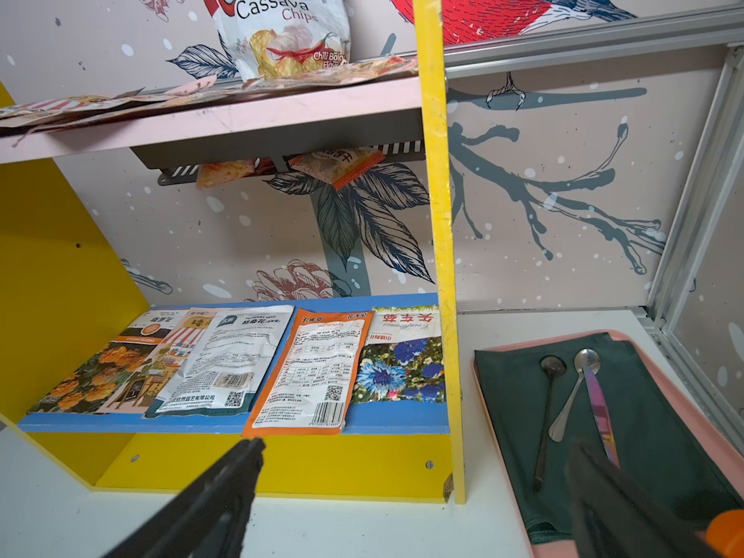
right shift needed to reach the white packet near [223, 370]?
No.
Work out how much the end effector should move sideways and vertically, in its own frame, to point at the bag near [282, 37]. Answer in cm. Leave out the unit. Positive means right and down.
[-15.3, -15.6]
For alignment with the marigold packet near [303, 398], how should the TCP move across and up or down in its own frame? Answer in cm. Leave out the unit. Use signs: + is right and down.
[-11.4, 17.0]
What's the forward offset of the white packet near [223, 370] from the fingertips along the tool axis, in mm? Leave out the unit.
216
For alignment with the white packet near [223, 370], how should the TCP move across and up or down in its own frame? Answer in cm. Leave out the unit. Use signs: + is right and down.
[-21.9, 16.8]
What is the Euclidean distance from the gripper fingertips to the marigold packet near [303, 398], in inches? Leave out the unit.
10.8
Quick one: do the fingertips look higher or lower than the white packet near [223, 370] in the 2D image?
Lower.
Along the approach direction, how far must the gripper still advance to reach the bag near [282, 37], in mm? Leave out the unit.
380
